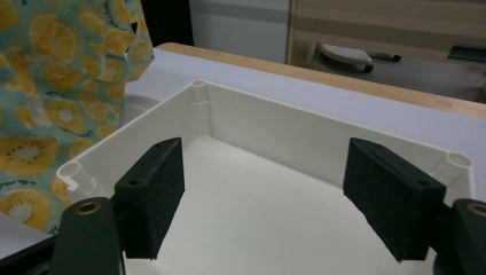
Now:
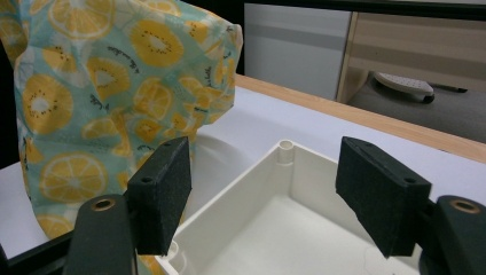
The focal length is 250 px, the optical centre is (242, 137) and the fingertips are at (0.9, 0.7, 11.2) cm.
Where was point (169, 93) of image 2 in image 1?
[71, 33]
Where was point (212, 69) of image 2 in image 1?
[110, 3]
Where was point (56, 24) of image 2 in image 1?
out of view
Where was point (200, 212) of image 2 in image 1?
[105, 139]
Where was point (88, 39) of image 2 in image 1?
out of view
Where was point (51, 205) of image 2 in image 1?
out of view
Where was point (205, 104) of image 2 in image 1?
[119, 50]
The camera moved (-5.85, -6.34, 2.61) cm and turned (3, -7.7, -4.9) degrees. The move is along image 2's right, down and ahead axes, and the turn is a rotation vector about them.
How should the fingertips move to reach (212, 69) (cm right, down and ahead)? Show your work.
Match in image 1: (110, 3)
Lens distortion: small
Corrected for the turn = (110, 3) rotated by (-3, 7.7, 4.9) degrees = (163, 18)
Shift in y = 18 − 69 = -51 px
Pixels from centre = 18 − 137 = -119 px
Depth = (focal length × move down − pixels from centre × move ahead) / shift = (250 × (-6.34) − (-119) × 2.61) / (-51) = (-1585 − (-310.59)) / (-51) = -1274.41 / (-51) = 25.0 cm
Right of the camera = (x − centre x) × depth / focal length = (212 − 242) × 25.0 / 250 = -3.0 cm
Down from the camera = (y − centre y) × depth / focal length = (69 − 137) × 25.0 / 250 = -6.8 cm
From the fingertips = (right, down, depth) − fingertips = (-3.0, -6.8, 25.0) − (0.9, 0.7, 11.2) = (-3.9, -7.5, 13.8) cm
If I closed now, would that point be between the fingertips? no
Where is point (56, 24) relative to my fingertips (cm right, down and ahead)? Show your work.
Match in image 1: out of view, so can't triangulate
Estimated depth ≈ 18.8 cm
Right of the camera ≈ -14.1 cm
Down from the camera ≈ -8.6 cm
From the fingertips = (right, down, depth) − fingertips = (-14.1, -8.6, 18.8) − (0.9, 0.7, 11.2) = (-15.0, -9.3, 7.6) cm
If I closed now, would that point be between the fingertips? no
